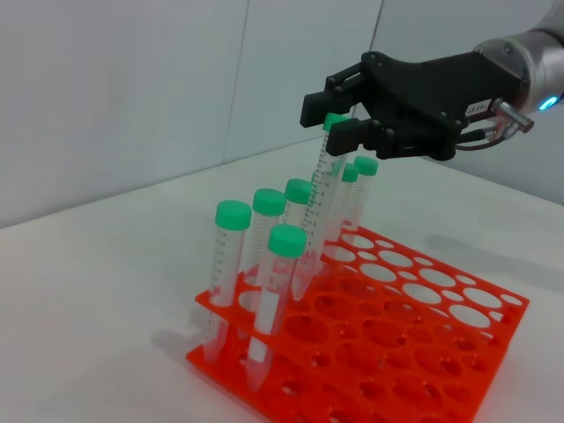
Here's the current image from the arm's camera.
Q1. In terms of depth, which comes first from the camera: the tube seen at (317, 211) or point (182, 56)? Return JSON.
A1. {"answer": "tube seen at (317, 211)"}

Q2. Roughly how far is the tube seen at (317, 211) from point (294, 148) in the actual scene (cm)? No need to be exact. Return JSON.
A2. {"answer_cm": 51}

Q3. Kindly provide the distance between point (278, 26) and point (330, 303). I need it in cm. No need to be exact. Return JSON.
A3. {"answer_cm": 47}

